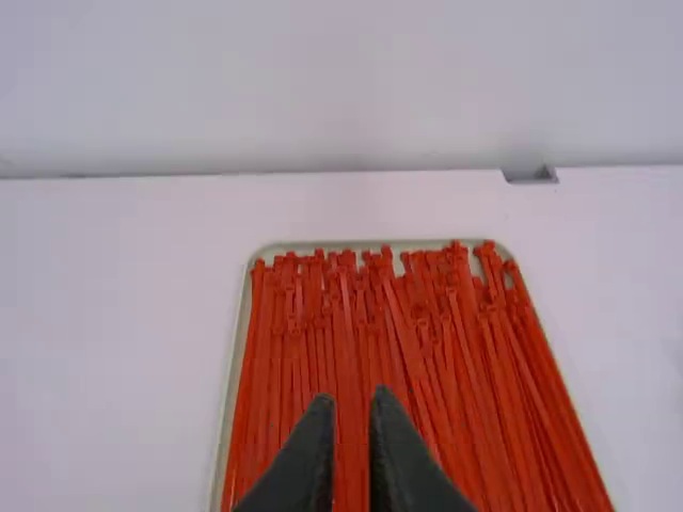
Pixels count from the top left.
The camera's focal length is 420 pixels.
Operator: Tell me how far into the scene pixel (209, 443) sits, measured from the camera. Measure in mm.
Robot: about 294mm
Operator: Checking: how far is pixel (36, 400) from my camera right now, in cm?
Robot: about 31.4cm
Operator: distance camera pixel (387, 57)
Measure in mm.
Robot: about 436mm
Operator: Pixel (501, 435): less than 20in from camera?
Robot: yes
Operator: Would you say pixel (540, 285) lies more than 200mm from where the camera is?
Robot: yes
